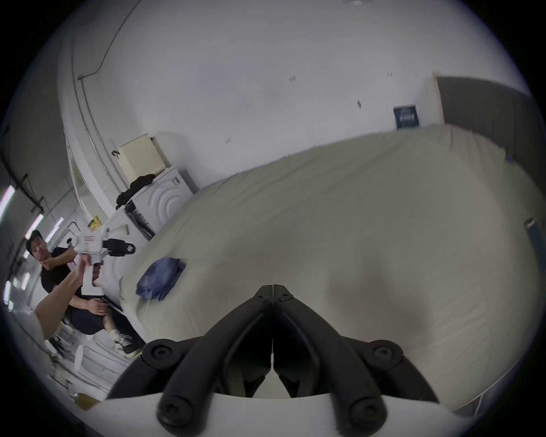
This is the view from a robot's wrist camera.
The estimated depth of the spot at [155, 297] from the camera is 407 mm.
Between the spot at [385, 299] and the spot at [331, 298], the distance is 88 mm.
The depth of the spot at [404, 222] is 259 mm.
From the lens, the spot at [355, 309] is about 198 mm away.
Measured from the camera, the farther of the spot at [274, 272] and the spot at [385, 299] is the spot at [274, 272].
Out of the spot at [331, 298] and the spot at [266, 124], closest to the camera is the spot at [331, 298].
